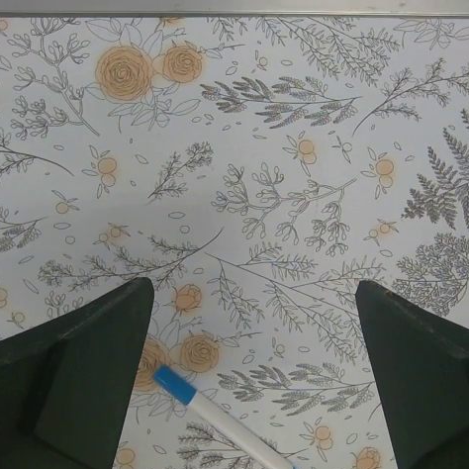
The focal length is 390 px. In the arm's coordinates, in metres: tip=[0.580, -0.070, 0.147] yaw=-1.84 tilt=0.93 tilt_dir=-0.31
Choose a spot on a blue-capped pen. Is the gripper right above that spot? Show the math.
Blue-capped pen: pixel (164, 376)
Spot straight below the gripper: (244, 275)
Gap right in the image ≈ -0.054 m
Gap up in the image ≈ -0.068 m
Image right, in the arm's axes = (cos(yaw), sin(yaw)) = (cos(-1.84), sin(-1.84)) = (-0.266, -0.964)
Image up, in the arm's axes = (-sin(yaw), cos(yaw)) = (0.964, -0.266)
Move = gap right × image right + gap up × image up = -0.054 × (-0.266, -0.964) + (-0.068) × (0.964, -0.266) = (-0.051, 0.070) m
Target = tip + move = (0.580, -0.070) + (-0.051, 0.070) = (0.529, 0.000) m
Distance to move = √((-0.051)² + 0.070²) = 0.087 m
Lined up (within 0.02 m)? 0.087 ≥ 0.02, so no
